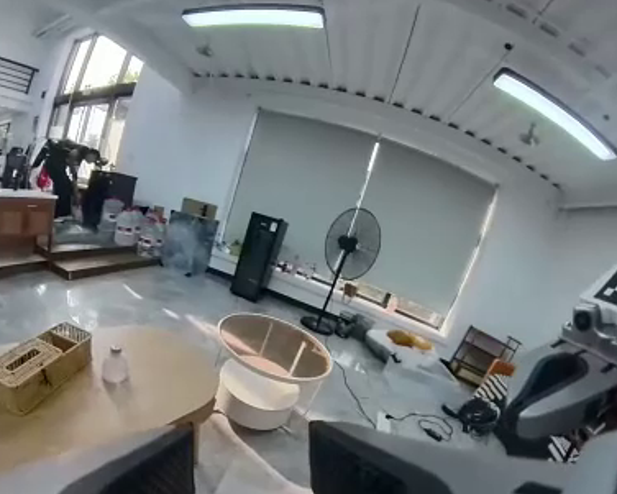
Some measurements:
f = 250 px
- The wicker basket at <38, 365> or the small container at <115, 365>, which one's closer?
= wicker basket
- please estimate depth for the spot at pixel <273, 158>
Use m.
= 3.74
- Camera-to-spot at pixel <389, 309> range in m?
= 3.50
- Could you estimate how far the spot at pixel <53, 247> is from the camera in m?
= 1.87
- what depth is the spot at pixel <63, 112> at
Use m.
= 4.38
